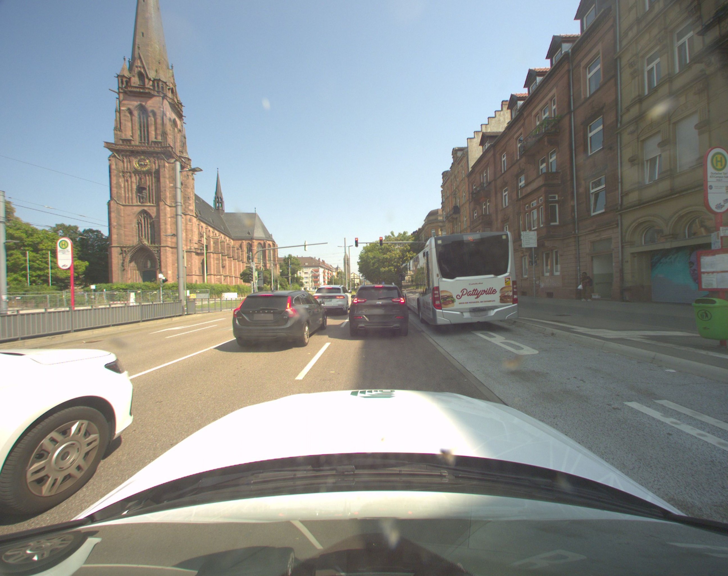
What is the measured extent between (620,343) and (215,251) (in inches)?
3158

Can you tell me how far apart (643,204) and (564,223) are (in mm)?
5274

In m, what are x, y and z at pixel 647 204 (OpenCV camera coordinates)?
(13.20, -3.84, 12.92)

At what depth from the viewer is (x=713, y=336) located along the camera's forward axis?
5.96 metres

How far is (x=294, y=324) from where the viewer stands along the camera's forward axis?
6695 mm

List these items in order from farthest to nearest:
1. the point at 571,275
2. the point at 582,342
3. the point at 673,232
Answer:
the point at 571,275 → the point at 673,232 → the point at 582,342

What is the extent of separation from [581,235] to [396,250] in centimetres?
4925

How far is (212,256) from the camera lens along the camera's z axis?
70418 mm

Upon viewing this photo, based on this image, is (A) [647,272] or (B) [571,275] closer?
(A) [647,272]

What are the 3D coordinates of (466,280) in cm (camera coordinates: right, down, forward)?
(289, -18, 810)

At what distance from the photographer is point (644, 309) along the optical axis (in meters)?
11.1

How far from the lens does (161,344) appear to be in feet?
26.9

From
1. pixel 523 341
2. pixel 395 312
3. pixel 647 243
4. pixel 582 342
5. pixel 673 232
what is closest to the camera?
pixel 582 342

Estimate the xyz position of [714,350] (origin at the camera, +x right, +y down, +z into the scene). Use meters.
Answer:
(5.94, 1.09, 4.68)

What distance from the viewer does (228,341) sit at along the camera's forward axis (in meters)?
8.01

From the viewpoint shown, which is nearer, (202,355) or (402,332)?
(202,355)

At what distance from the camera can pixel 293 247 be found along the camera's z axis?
85.9ft

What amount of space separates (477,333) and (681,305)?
34.2ft

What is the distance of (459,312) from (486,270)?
1.48m

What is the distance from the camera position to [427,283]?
337 inches

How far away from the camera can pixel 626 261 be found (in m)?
14.4

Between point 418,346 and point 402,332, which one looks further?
point 402,332

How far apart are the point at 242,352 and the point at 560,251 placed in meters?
20.6
